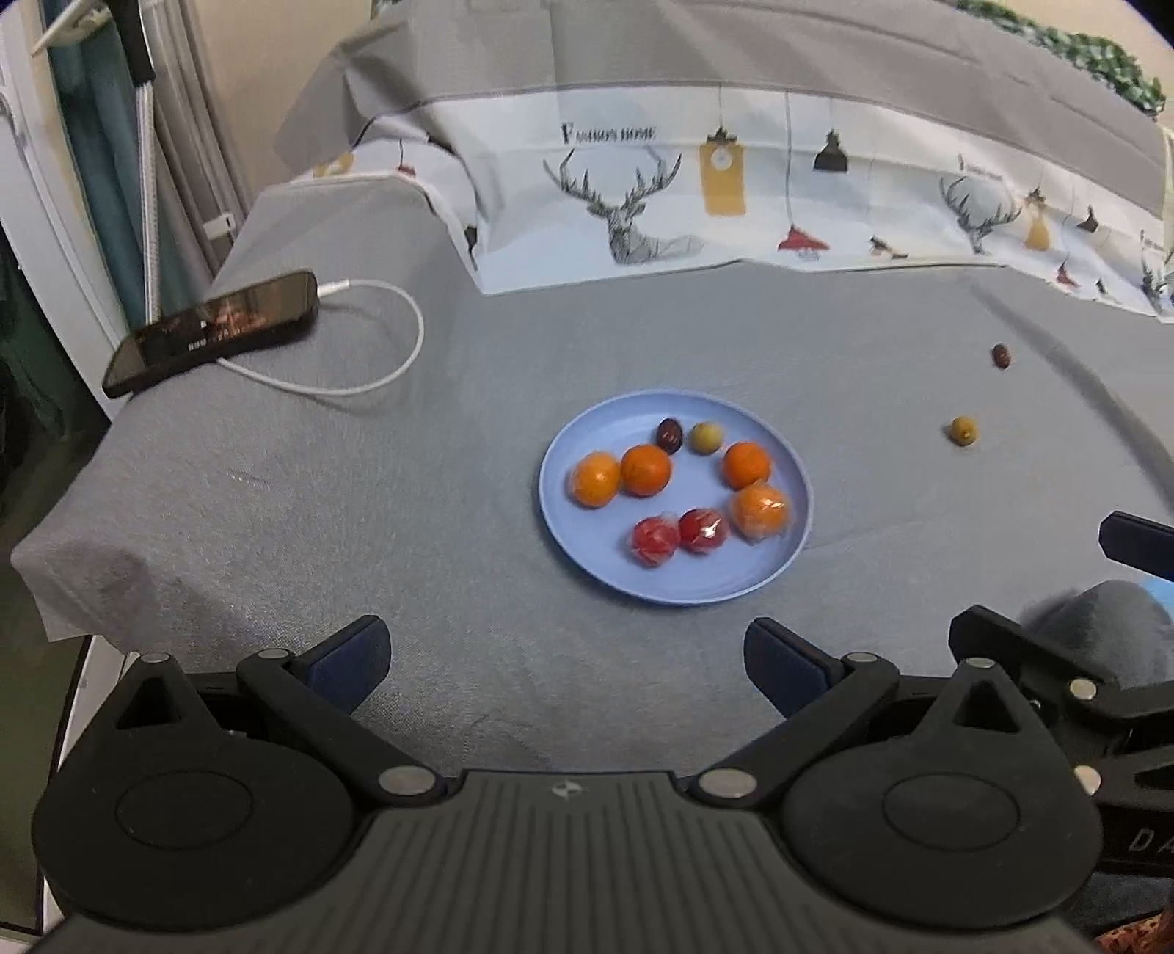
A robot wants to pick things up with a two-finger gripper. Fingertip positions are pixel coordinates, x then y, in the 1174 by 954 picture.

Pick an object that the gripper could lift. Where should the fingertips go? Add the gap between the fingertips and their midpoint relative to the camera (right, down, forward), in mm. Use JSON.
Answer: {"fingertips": [[942, 420], [981, 448]], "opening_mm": 49, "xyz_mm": [377, -53, 427]}

